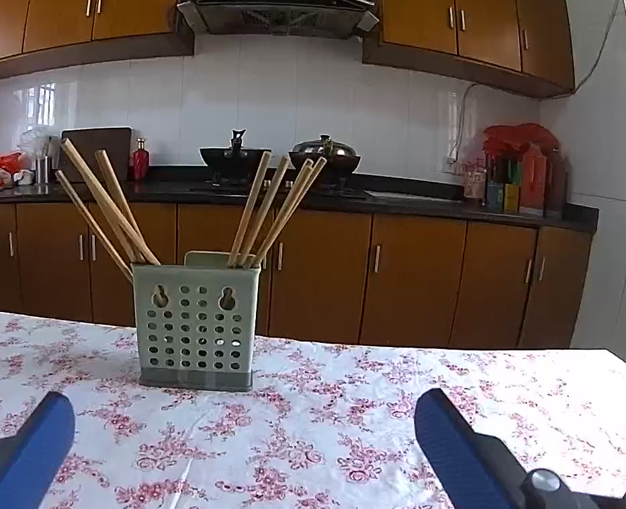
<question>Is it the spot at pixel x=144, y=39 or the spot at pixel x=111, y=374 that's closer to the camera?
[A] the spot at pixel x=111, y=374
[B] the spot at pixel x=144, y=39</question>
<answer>A</answer>
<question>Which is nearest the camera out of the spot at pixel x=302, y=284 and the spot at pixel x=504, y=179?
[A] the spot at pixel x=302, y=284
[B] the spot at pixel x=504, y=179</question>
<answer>A</answer>
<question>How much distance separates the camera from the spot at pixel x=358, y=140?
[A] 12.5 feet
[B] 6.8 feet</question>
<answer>B</answer>
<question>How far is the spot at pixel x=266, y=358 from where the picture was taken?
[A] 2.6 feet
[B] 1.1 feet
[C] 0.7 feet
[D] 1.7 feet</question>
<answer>D</answer>
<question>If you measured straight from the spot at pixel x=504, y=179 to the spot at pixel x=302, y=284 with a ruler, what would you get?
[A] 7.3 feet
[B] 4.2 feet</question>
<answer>B</answer>
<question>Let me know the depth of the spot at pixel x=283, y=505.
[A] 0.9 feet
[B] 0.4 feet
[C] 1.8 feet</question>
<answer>A</answer>
